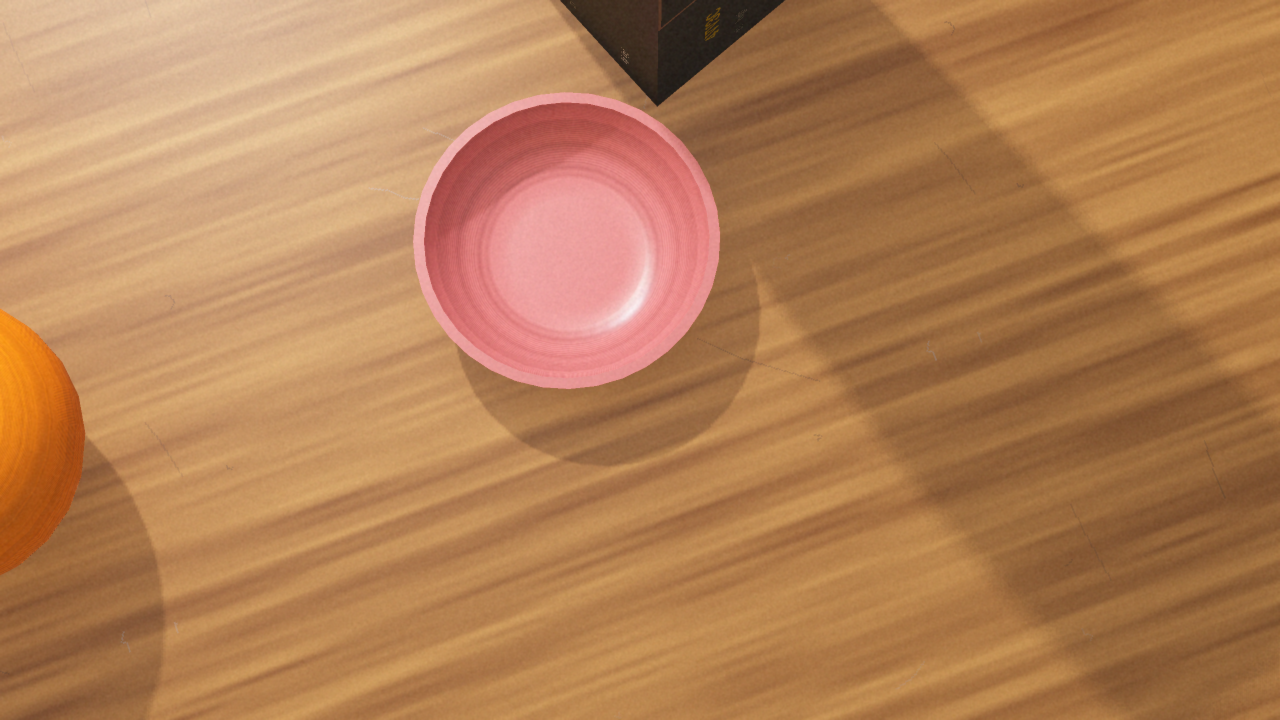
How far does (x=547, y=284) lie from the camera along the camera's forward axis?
2.157ft

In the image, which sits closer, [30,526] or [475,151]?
[30,526]

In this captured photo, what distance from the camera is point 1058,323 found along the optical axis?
65.9 cm

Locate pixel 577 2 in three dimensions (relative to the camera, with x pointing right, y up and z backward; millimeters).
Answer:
(-18, 103, -663)

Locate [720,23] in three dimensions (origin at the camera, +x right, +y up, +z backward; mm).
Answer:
(23, 95, -648)

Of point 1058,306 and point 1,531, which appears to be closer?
point 1,531

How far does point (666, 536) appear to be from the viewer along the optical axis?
0.646 metres

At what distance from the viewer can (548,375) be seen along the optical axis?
0.637m

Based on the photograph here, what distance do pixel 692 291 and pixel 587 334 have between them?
3.3 centimetres

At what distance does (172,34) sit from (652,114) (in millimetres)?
144

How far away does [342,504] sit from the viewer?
64.8 cm

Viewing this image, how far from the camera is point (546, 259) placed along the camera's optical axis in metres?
0.659

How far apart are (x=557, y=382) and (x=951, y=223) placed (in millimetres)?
125

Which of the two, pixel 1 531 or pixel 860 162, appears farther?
pixel 860 162

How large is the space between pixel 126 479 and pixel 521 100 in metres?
0.155

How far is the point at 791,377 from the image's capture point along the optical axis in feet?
2.151

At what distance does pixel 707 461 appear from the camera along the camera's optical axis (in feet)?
2.134

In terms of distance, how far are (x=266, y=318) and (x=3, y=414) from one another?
0.311 ft

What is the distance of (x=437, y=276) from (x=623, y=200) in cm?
5.9

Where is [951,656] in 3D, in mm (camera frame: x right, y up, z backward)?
(86, -82, -639)

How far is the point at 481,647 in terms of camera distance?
0.640 metres
